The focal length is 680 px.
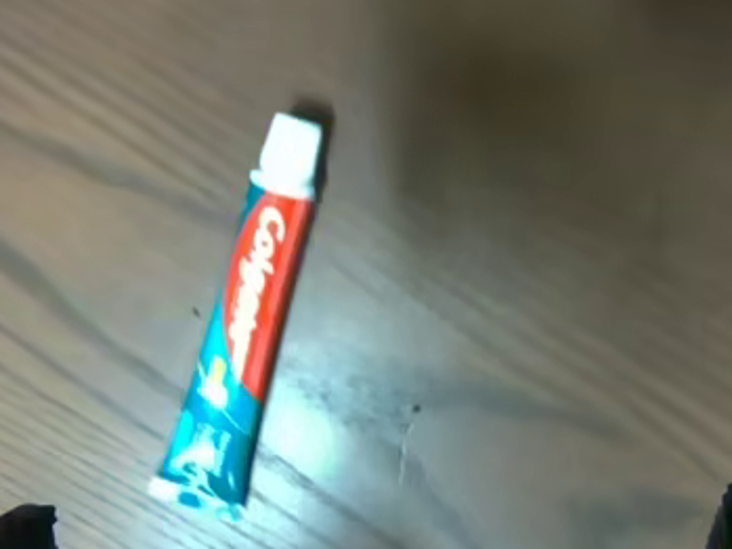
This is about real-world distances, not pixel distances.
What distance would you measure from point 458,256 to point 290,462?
9.8 centimetres

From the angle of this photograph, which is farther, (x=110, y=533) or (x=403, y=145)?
(x=110, y=533)

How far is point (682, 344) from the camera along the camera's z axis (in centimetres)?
23.0

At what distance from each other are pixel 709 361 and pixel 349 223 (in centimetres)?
13.2

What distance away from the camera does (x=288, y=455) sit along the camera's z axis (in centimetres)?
25.1

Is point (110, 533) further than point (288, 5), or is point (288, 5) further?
point (110, 533)

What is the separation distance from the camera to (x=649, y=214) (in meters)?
0.226

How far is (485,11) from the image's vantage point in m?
0.225

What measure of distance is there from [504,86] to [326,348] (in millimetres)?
109

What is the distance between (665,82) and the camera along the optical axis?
0.221 m

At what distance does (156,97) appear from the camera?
0.241 m

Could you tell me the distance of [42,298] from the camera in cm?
25.4

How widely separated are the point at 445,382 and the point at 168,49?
151 mm

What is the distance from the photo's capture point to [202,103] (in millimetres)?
239

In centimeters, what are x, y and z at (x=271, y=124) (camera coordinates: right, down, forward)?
(-3.3, -5.2, 23.7)

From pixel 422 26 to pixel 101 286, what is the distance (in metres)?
0.147

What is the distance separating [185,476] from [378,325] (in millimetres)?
88

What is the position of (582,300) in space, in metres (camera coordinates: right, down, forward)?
(0.074, 0.009, 0.232)

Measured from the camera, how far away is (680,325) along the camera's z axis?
0.752 feet

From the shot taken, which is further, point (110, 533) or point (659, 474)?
point (110, 533)

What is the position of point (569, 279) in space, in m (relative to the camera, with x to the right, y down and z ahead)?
(0.069, 0.002, 0.232)
